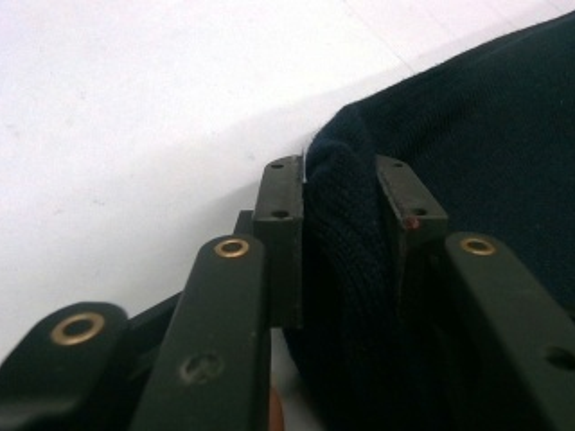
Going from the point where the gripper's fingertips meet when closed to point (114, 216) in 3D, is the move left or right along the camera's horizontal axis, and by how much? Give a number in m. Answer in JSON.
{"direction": "left", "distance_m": 0.058}

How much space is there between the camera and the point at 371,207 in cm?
9.1

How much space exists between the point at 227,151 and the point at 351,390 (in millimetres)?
75

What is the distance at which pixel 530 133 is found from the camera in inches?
4.76

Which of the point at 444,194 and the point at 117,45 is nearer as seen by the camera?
the point at 444,194

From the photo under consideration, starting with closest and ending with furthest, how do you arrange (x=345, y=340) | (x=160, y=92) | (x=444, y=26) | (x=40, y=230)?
(x=345, y=340), (x=40, y=230), (x=160, y=92), (x=444, y=26)

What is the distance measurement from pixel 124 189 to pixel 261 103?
0.051 m

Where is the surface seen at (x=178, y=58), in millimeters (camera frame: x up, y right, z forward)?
(54, -37, 136)

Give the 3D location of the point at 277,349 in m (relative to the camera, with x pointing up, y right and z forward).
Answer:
(-0.030, -0.002, 0.088)

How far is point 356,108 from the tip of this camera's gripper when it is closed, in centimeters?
3.0

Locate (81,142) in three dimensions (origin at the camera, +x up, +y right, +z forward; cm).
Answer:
(2.1, -6.0, 11.7)

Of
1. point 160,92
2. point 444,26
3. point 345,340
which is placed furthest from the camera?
point 444,26

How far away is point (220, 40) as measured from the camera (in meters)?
0.142

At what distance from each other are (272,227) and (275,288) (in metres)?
0.013

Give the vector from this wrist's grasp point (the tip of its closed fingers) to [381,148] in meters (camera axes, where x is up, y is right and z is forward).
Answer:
(0.015, 0.016, 0.005)

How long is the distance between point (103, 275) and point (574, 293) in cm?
12.0

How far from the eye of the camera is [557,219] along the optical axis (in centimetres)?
10.6

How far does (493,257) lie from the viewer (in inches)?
2.70

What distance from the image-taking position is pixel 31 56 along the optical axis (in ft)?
0.431

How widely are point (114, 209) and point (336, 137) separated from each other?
6.3 centimetres

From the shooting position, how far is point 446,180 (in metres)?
0.109

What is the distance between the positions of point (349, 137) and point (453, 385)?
65 millimetres

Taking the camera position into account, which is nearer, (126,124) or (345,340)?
(345,340)

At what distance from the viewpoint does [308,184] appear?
0.097 metres

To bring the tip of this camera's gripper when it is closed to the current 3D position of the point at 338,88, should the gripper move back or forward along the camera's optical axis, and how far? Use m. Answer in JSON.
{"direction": "forward", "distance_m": 0.028}

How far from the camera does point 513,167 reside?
0.114 m

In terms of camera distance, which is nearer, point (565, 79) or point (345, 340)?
point (345, 340)
